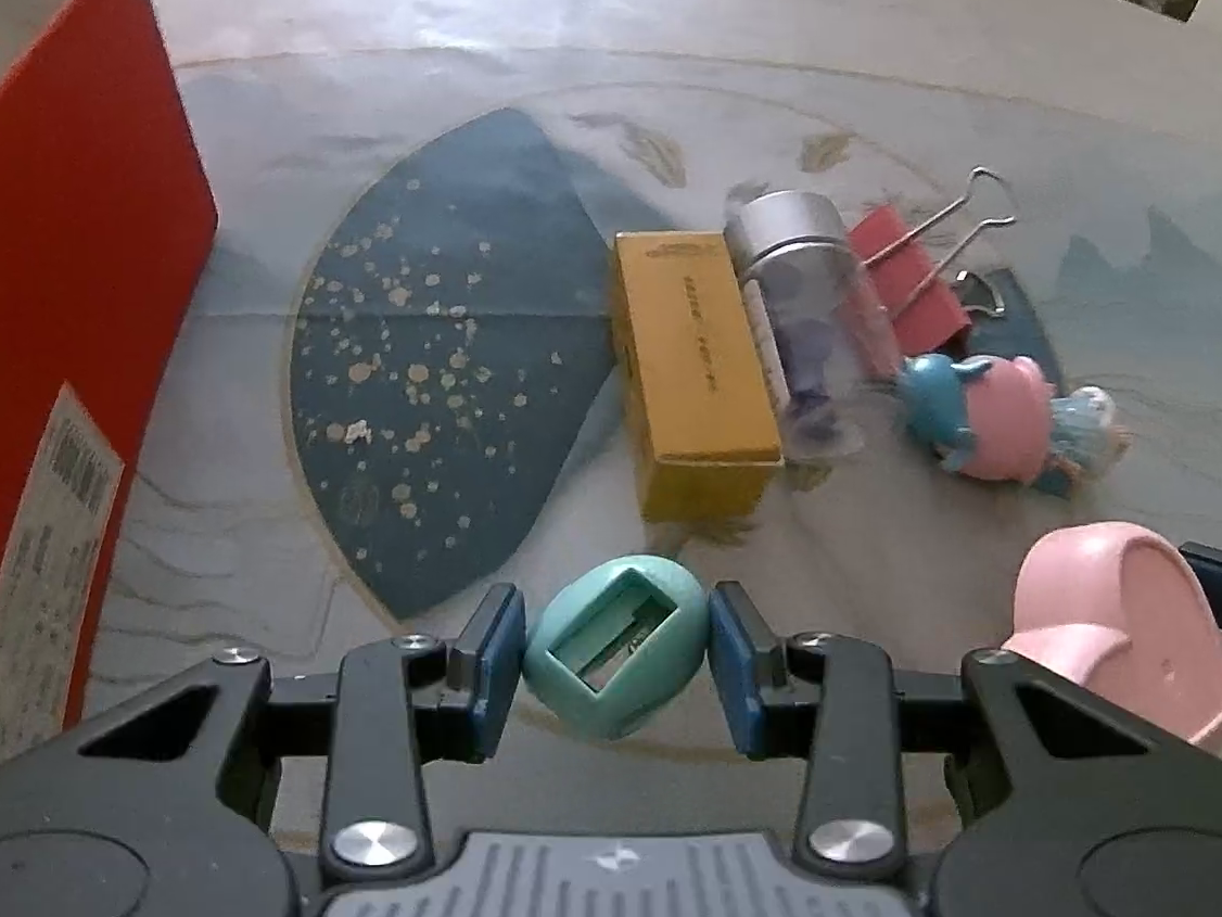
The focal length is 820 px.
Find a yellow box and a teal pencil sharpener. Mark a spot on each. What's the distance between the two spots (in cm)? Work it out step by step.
Yellow box: pixel (692, 369), depth ~ 19.2 cm
Teal pencil sharpener: pixel (625, 664), depth ~ 12.7 cm
Difference across the image ~ 5.4 cm
Depth difference = 19.2 - 12.7 = 6.5 cm
Straight-line distance = sqrt(difference across the image**2 + depth difference**2) = sqrt(5.4**2 + 6.5**2) = 8.5 cm
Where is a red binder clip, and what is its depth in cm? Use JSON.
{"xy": [917, 284], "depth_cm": 22.7}
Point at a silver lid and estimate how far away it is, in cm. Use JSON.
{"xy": [790, 220], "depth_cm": 21.7}
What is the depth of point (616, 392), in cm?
22.6
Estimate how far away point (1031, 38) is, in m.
0.377
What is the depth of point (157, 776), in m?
0.065
